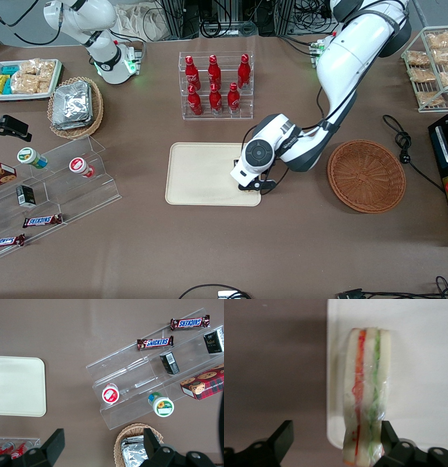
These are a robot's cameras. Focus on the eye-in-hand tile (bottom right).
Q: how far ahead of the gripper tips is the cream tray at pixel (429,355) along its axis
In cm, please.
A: 6.3
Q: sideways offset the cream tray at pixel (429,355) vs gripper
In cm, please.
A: right by 12.3
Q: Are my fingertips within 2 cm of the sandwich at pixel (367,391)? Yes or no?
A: no
